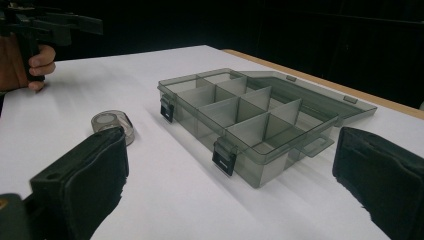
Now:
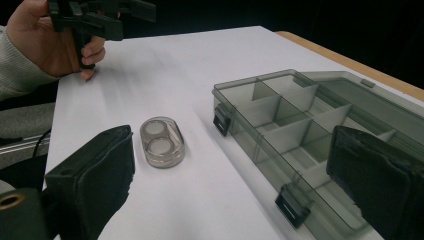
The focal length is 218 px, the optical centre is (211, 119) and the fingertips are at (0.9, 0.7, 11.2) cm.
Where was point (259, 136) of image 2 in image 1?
[195, 111]
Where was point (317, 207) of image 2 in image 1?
[240, 150]
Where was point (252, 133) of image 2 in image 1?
[190, 110]
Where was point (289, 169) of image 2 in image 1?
[218, 127]
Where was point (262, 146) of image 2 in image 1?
[198, 118]
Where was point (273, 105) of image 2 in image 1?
[211, 93]
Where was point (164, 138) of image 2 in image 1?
[114, 124]
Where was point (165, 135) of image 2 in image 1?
[115, 123]
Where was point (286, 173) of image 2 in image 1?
[216, 131]
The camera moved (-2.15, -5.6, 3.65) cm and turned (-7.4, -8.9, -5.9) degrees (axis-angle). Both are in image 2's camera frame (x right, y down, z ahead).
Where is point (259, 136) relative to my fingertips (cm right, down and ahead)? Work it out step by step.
Same point in image 1: (195, 111)
Lens distortion: small
With the camera's turn undone = (195, 111) rotated by (7.4, 8.9, 5.9) degrees = (231, 83)
Shift in y = 83 - 136 = -53 px
Pixels from centre = 83 - 119 = -36 px
Depth = (focal length * move down - pixels from centre * move ahead) / shift = (218 * (-5.6) - (-36) * 3.65) / (-53) = (-1220.8 - (-131.4)) / (-53) = -1089.4 / (-53) = 20.6 cm
Right of the camera = (x - centre x) * depth / focal length = (259 - 211) * 20.6 / 218 = 4.5 cm
Down from the camera = (y - centre y) * depth / focal length = (136 - 119) * 20.6 / 218 = 1.6 cm
From the fingertips = (right, down, depth) - fingertips = (4.5, 1.6, 20.6) - (0.9, 0.7, 11.2) = (3.6, 0.9, 9.4) cm
Between the fingers? no
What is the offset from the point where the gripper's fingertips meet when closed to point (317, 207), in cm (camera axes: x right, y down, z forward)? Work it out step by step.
Same point in image 1: (240, 150)
Lens distortion: small
With the camera's turn undone = (240, 150) rotated by (7.4, 8.9, 5.9) degrees = (273, 127)
Shift in y = 127 - 207 = -80 px
Pixels from centre = 127 - 119 = 8 px
Depth = (focal length * move down - pixels from centre * move ahead) / shift = (218 * (-5.6) - 8 * 3.65) / (-80) = (-1220.8 - 29.2) / (-80) = -1250 / (-80) = 15.6 cm
Right of the camera = (x - centre x) * depth / focal length = (317 - 211) * 15.6 / 218 = 7.6 cm
Down from the camera = (y - centre y) * depth / focal length = (207 - 119) * 15.6 / 218 = 6.3 cm
From the fingertips = (right, down, depth) - fingertips = (7.6, 6.3, 15.6) - (0.9, 0.7, 11.2) = (6.7, 5.6, 4.4) cm
Between the fingers? no
